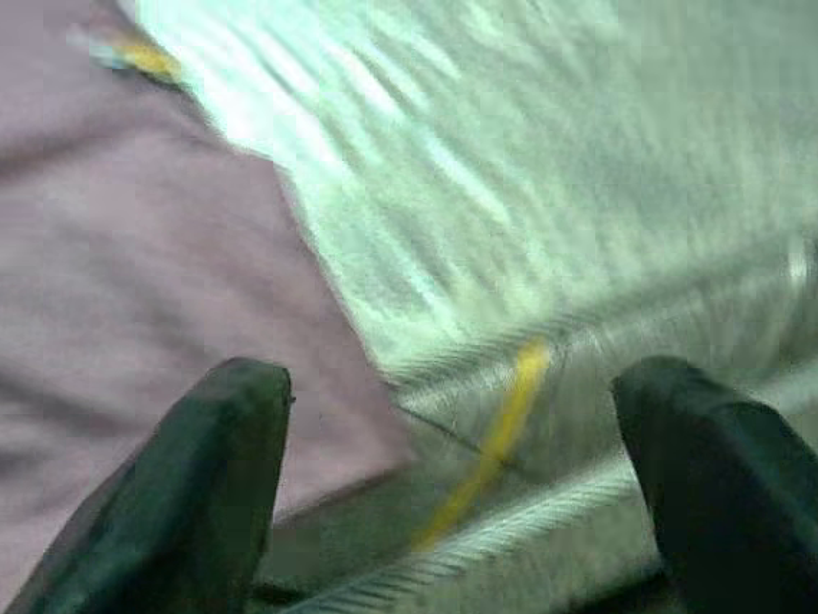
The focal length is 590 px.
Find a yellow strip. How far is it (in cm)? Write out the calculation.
Position in the image: (534, 355)
Opposite edges: (437, 542), (546, 345)
Size in the image = √((546 - 437)² + (542 - 345)²) = 225 px
Real size ≈ 8.1 cm
Distance from the camera = focal length · real size / size in the image = 590 · 8.1 / 225 = 21.2 cm
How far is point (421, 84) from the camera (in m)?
0.433
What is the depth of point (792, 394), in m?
0.259
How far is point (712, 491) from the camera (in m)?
0.072
